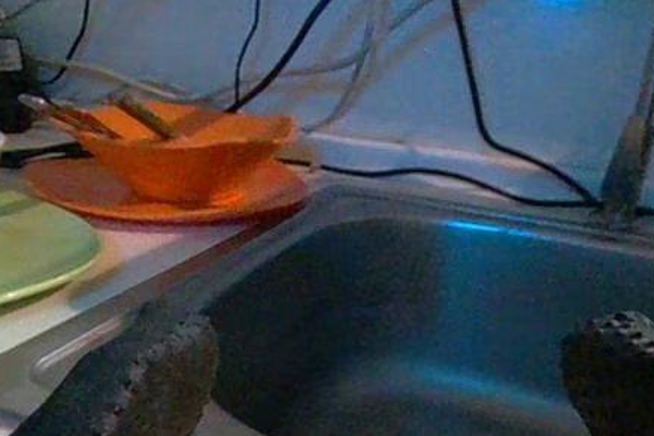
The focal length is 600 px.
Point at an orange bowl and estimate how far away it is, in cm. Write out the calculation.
Location: (197, 167)
Opposite edges: (81, 143), (261, 162)
Size in pixels = sqrt((261 - 81)^2 + (162 - 143)^2) = 181 px
Physical size ≈ 12.6 cm
Distance = focal length * physical size / size in pixels = 600 * 12.6 / 181 = 41.8 cm
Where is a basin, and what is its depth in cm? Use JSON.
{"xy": [393, 414], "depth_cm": 51.2}
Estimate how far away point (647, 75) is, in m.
0.466
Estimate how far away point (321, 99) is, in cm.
60.4
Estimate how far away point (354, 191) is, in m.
0.547
